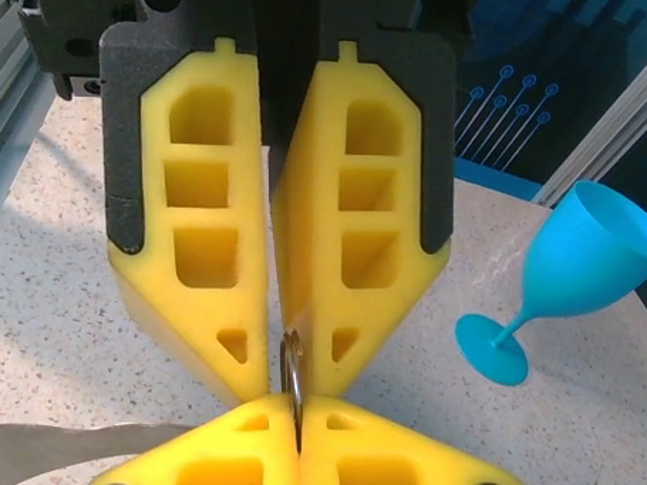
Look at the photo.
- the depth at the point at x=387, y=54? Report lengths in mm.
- That's 100 millimeters.
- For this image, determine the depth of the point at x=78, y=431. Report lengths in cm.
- Looks like 30.9 centimeters.
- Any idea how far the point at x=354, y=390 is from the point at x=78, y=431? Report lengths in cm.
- Estimated: 19.2 centimeters.
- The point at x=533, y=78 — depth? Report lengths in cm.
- 72.6 centimeters or so.
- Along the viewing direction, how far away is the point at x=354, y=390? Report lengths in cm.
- The camera is 41.5 centimeters from the point at x=354, y=390.
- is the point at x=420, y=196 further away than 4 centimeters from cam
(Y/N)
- Y
